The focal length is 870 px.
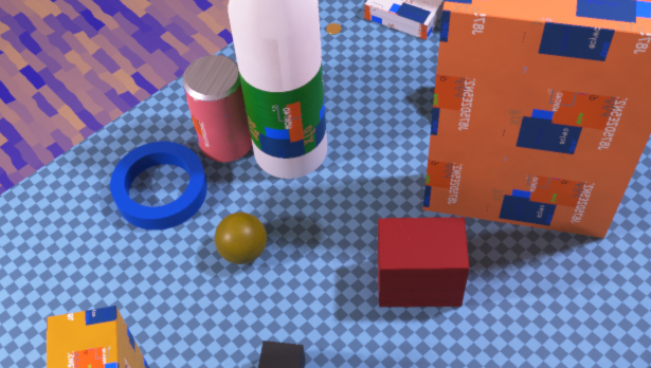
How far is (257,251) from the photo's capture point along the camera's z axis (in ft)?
3.026

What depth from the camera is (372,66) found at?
43.61 inches

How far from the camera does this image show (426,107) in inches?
41.98

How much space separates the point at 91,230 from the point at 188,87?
203 mm

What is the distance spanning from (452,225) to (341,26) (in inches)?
15.25

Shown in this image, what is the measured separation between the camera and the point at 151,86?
2.035 m

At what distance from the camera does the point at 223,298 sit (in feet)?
3.049

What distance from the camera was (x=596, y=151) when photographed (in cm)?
83.5

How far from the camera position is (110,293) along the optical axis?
93.8 cm

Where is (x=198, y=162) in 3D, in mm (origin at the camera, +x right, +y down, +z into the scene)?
(-147, -25, 1003)

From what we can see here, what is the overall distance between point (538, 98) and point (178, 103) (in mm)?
479

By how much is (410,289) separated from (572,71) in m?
0.271

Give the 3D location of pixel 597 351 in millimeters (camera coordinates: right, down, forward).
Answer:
(275, 169, 879)

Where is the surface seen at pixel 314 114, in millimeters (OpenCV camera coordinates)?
(-12, -75, 943)

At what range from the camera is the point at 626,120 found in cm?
79.0

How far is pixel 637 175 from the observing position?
0.998 meters
